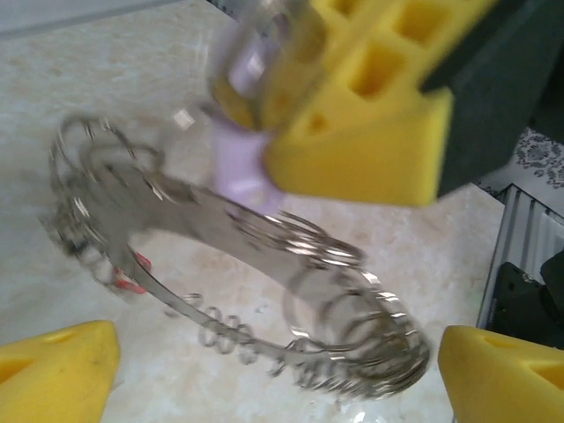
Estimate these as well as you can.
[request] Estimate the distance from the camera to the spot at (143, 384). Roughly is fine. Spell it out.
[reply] twenty-eight centimetres
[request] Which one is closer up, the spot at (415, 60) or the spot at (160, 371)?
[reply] the spot at (415, 60)
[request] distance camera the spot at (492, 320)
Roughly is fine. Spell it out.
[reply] forty-three centimetres
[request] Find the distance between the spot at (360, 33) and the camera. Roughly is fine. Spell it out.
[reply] seven centimetres
